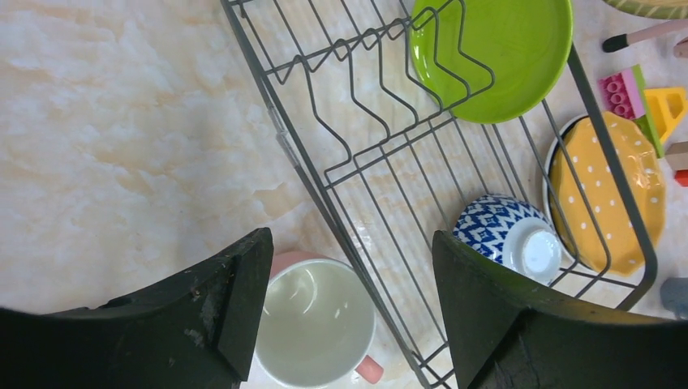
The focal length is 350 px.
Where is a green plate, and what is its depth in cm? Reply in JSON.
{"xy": [514, 42], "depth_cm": 28.7}
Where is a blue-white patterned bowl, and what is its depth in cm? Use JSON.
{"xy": [505, 228], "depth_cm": 32.0}
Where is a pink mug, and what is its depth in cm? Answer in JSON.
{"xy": [316, 330], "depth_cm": 27.0}
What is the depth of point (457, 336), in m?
0.113
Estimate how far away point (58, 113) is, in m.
0.261
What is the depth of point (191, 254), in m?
0.288
